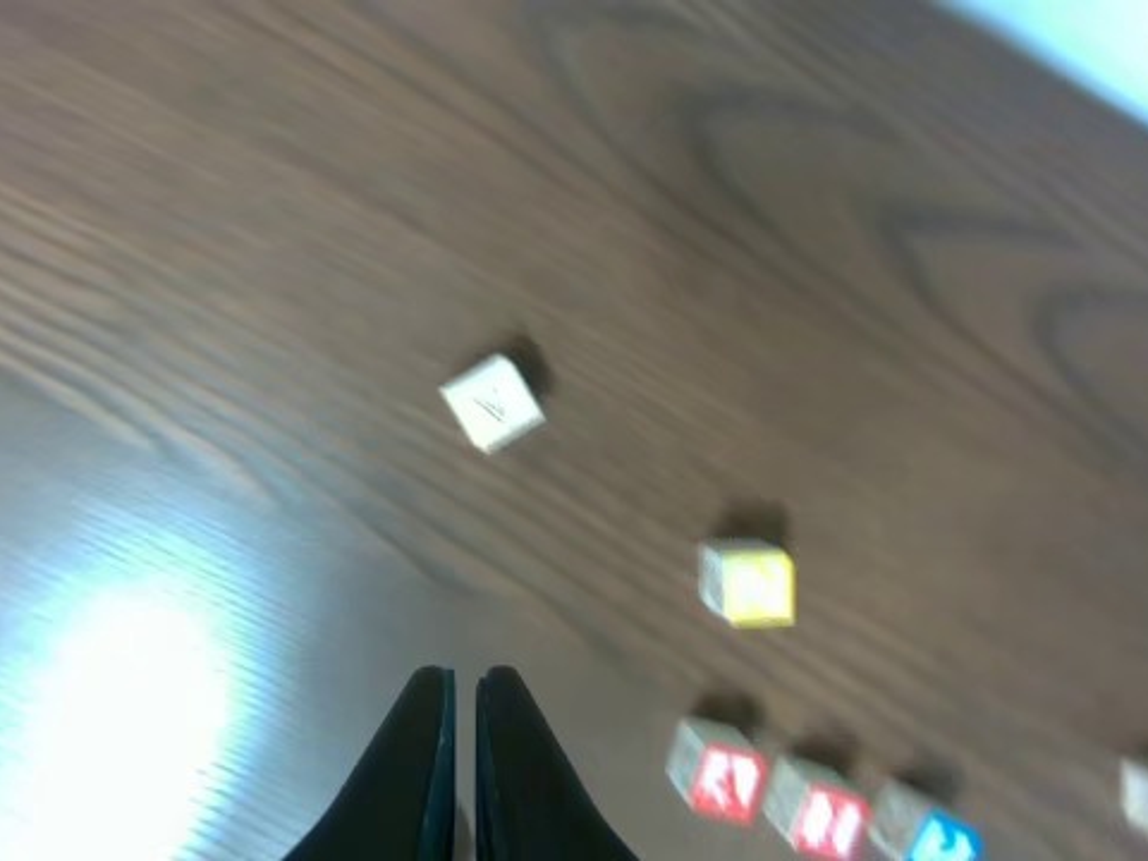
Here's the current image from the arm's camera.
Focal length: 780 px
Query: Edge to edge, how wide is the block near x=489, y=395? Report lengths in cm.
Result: 3.3 centimetres
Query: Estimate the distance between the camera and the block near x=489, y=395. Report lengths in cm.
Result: 33.1 centimetres
